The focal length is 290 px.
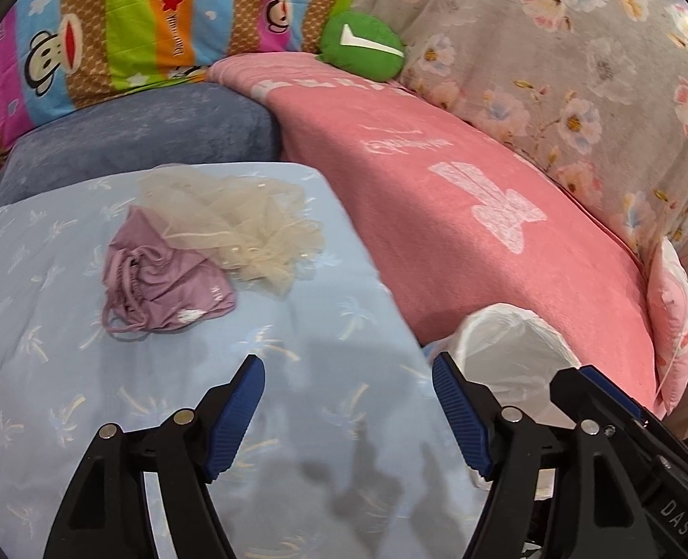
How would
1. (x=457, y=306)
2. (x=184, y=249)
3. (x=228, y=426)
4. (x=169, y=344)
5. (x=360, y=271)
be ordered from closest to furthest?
1. (x=228, y=426)
2. (x=169, y=344)
3. (x=184, y=249)
4. (x=360, y=271)
5. (x=457, y=306)

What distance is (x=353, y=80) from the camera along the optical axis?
80.1 cm

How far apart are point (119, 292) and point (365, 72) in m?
1.127

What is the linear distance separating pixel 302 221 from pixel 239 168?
0.211 meters

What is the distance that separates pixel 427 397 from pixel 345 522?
0.137 m

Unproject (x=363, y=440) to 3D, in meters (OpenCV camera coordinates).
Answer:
(0.016, 0.130, 0.210)

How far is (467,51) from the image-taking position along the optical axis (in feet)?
2.370

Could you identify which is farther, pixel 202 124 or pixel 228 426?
pixel 202 124

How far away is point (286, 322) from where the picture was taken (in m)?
0.264

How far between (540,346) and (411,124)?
57.5 cm

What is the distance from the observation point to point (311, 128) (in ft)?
1.738

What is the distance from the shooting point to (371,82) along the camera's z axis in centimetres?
83.6

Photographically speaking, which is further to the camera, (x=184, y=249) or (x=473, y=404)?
(x=184, y=249)

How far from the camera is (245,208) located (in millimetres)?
250

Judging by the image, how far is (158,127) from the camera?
0.468 meters

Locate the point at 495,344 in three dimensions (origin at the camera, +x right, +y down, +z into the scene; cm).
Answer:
(21.9, 9.4, 37.5)

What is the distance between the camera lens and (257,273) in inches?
9.93

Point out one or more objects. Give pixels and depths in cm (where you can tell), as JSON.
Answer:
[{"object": "crumpled mauve cloth", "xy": [165, 281], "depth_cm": 22.8}, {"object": "cream mesh ruffle", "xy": [238, 224]}, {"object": "floral cover", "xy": [579, 66]}, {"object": "white-lined bin", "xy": [517, 350], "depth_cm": 37.2}, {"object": "pink blanket", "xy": [484, 199], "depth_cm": 46.3}, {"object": "green cushion", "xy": [362, 42], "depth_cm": 84.8}]
